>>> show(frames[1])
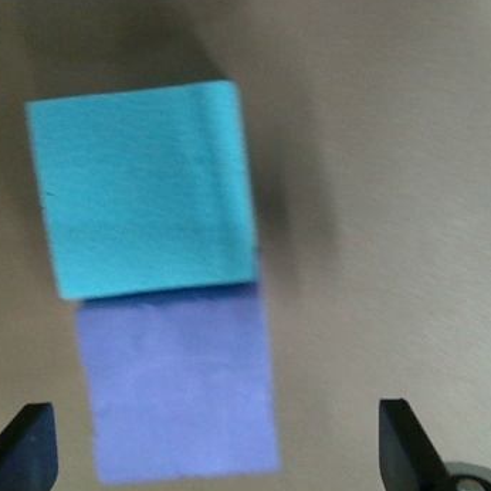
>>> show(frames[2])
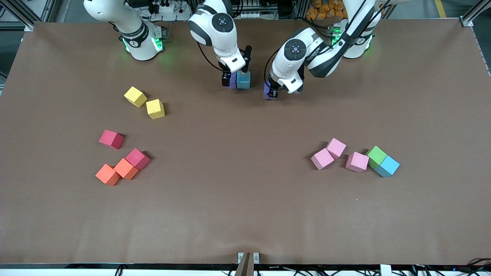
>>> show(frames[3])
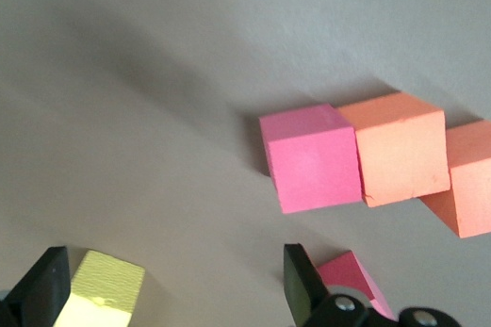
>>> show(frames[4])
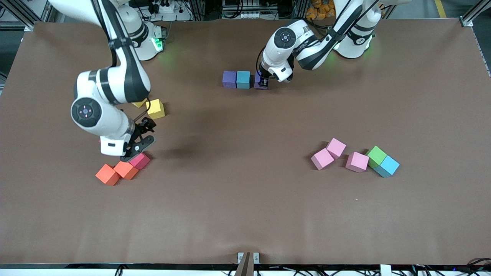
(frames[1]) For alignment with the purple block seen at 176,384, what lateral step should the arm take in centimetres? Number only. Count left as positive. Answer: 1.4
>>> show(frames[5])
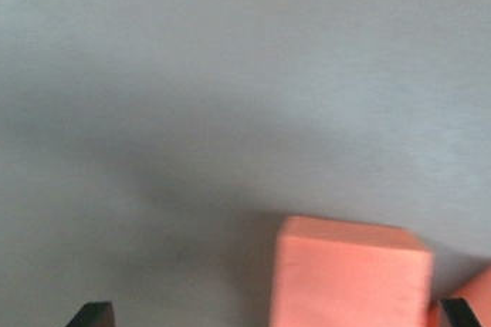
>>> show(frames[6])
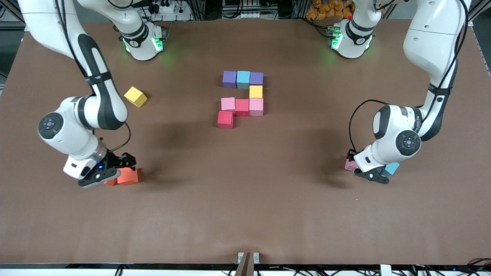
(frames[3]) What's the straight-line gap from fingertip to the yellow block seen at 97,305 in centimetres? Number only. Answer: 19.3
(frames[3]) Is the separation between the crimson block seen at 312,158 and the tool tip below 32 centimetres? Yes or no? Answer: Yes
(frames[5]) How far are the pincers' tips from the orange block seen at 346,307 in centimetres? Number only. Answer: 6.5
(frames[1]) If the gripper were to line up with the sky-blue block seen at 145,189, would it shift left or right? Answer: left
